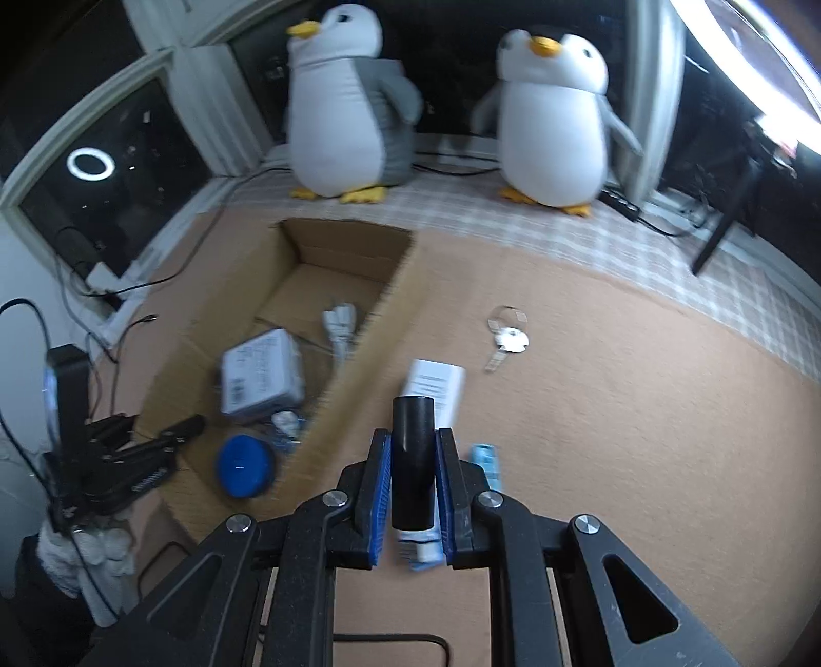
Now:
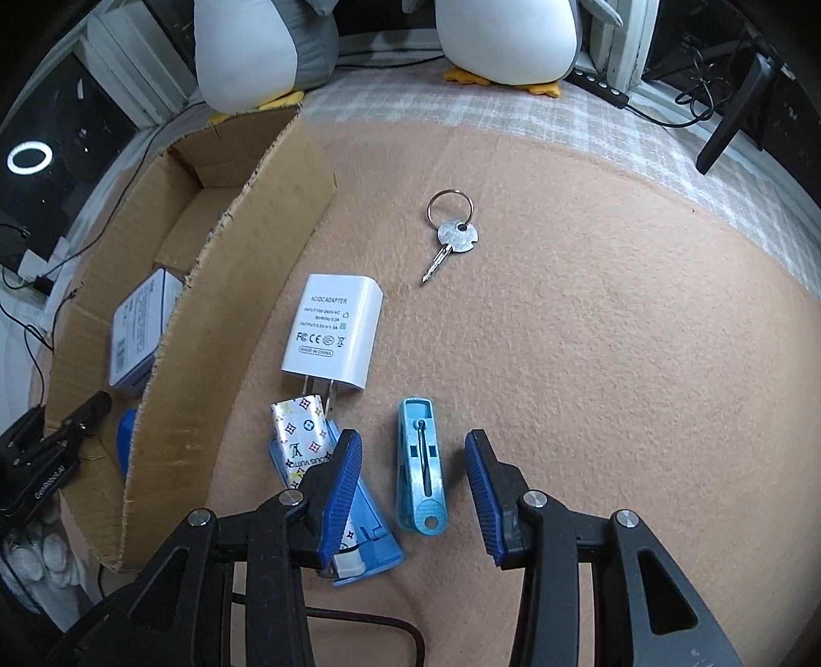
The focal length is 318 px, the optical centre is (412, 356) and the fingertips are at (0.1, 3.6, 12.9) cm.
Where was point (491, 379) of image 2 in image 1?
[528, 435]
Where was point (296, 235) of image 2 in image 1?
[402, 327]
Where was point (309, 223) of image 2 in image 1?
[409, 319]
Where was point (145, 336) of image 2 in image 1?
[269, 381]
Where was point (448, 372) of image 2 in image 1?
[503, 430]
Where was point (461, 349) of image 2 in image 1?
[511, 416]
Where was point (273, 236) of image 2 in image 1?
[393, 329]
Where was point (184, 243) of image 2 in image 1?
[292, 309]
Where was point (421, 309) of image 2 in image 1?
[485, 388]
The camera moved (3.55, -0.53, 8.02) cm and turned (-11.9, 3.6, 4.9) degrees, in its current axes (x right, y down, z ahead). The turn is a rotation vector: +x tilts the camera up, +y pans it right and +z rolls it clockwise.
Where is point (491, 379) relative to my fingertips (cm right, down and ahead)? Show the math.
Same point in image 1: (528, 435)
Lens distortion: too large to triangulate
Depth ≈ 13.6 cm
Right of the camera = (x − centre x) × depth / focal length = (491 − 412) × 13.6 / 318 = 3.4 cm
Down from the camera = (y − centre y) × depth / focal length = (379 − 356) × 13.6 / 318 = 1.0 cm
From the fingertips = (right, down, depth) − fingertips = (3.4, 1.0, 13.6) − (0.1, 3.6, 12.9) = (3.3, -2.6, 0.7) cm
Between the fingers? no
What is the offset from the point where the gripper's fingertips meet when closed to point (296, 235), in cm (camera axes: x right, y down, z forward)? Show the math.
Same point in image 1: (402, 327)
Lens distortion: too large to triangulate
Depth ≈ 15.4 cm
Right of the camera ≈ -6.2 cm
Down from the camera ≈ -6.5 cm
From the fingertips = (right, down, depth) − fingertips = (-6.2, -6.5, 15.4) − (0.1, 3.6, 12.9) = (-6.3, -10.1, 2.5) cm
Between the fingers? no
